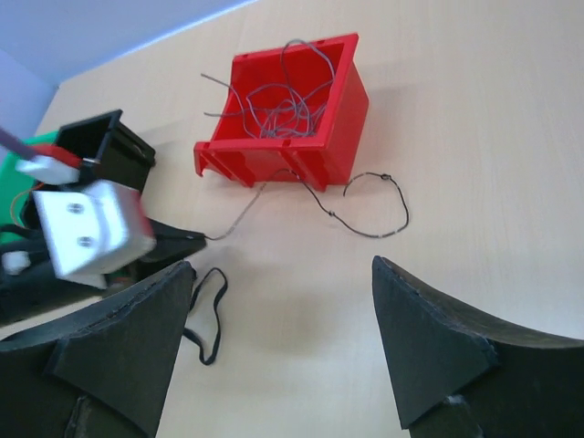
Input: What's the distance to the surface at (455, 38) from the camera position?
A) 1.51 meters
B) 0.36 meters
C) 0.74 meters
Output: B)
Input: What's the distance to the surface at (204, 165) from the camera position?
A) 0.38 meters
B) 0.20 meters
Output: A)
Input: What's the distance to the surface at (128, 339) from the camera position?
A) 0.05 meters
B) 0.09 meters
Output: B)
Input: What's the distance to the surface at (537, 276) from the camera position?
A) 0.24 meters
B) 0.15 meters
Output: A)
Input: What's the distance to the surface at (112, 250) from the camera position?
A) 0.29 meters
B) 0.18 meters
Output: B)
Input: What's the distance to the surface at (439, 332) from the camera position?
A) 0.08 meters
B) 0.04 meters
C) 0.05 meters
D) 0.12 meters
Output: A)
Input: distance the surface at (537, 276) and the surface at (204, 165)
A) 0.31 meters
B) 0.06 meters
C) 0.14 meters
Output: A)
